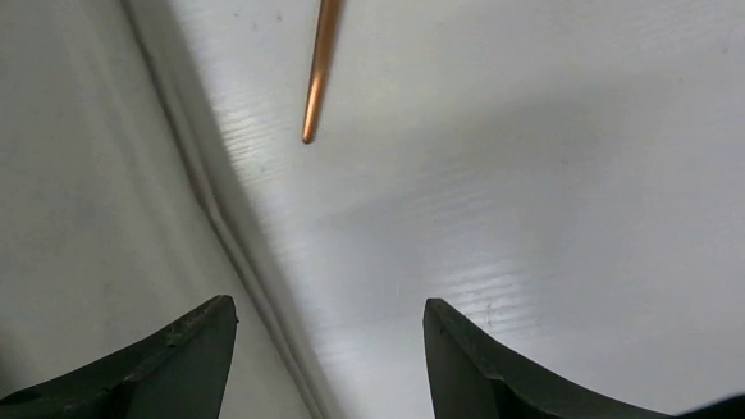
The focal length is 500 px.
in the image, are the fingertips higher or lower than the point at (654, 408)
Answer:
higher
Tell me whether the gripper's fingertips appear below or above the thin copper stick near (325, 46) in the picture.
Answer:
below
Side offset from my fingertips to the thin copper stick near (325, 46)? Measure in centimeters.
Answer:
0.3 to the left
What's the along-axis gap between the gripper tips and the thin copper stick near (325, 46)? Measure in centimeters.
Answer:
10.2
